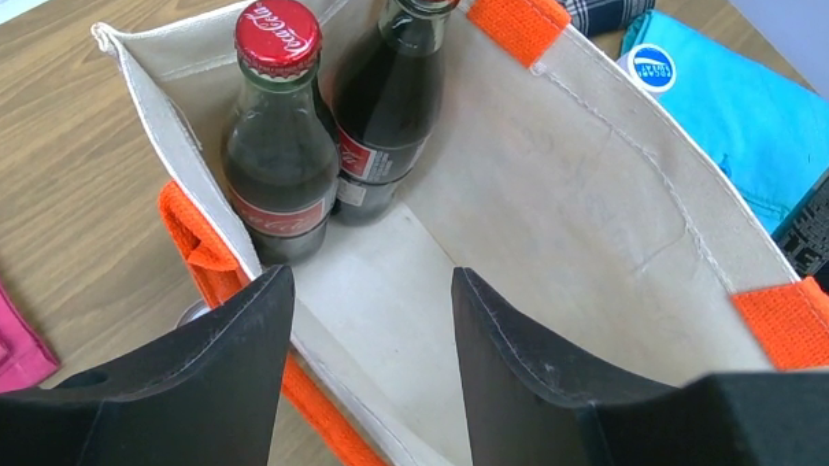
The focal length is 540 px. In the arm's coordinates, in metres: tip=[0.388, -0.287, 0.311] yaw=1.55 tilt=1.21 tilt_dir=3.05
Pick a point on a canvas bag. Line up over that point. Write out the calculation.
Canvas bag: at (557, 182)
Spot straight below the gripper: (319, 351)
Gap right in the picture ≈ 0.121 m
Gap up in the picture ≈ 0.082 m
Picture right, in the arm's axes = (cos(yaw), sin(yaw)) = (cos(1.55), sin(1.55)) = (0.021, 1.000)
Picture up, in the arm's axes = (-sin(yaw), cos(yaw)) = (-1.000, 0.021)
Move = gap right × picture right + gap up × picture up = 0.121 × (0.021, 1.000) + 0.082 × (-1.000, 0.021) = (-0.079, 0.123) m
New position = tip + move = (0.388, -0.287) + (-0.079, 0.123) = (0.309, -0.164) m
Length of the move = √((-0.079)² + 0.123²) = 0.146 m
Already lined up (within 0.02 m)? 0.146 ≥ 0.02, so no
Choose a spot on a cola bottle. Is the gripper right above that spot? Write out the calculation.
Cola bottle: at (278, 150)
Spot straight below the gripper: (319, 351)
Gap right in the picture ≈ -0.030 m
Gap up in the picture ≈ 0.068 m
Picture right, in the arm's axes = (cos(yaw), sin(yaw)) = (cos(1.55), sin(1.55)) = (0.021, 1.000)
Picture up, in the arm's axes = (-sin(yaw), cos(yaw)) = (-1.000, 0.021)
Move = gap right × picture right + gap up × picture up = -0.030 × (0.021, 1.000) + 0.068 × (-1.000, 0.021) = (-0.069, -0.029) m
New position = tip + move = (0.388, -0.287) + (-0.069, -0.029) = (0.319, -0.316) m
Length of the move = √((-0.069)² + (-0.029)²) = 0.075 m
Lined up (within 0.02 m)? 0.075 ≥ 0.02, so no
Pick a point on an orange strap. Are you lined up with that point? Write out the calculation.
Orange strap: at (517, 13)
Spot straight below the gripper: (319, 351)
Gap right in the picture ≈ 0.067 m
Gap up in the picture ≈ 0.125 m
Picture right, in the arm's axes = (cos(yaw), sin(yaw)) = (cos(1.55), sin(1.55)) = (0.021, 1.000)
Picture up, in the arm's axes = (-sin(yaw), cos(yaw)) = (-1.000, 0.021)
Move = gap right × picture right + gap up × picture up = 0.067 × (0.021, 1.000) + 0.125 × (-1.000, 0.021) = (-0.124, 0.070) m
New position = tip + move = (0.388, -0.287) + (-0.124, 0.070) = (0.264, -0.217) m
Length of the move = √((-0.124)² + 0.070²) = 0.142 m
Lined up (within 0.02 m)? 0.142 ≥ 0.02, so no
